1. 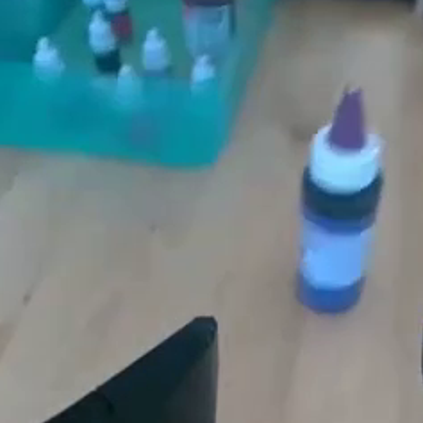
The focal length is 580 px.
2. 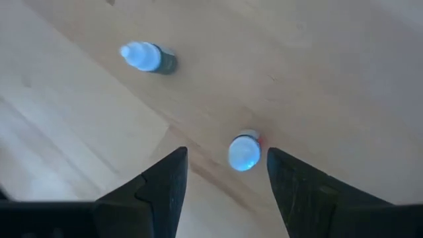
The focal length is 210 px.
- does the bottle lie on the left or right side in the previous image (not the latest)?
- right
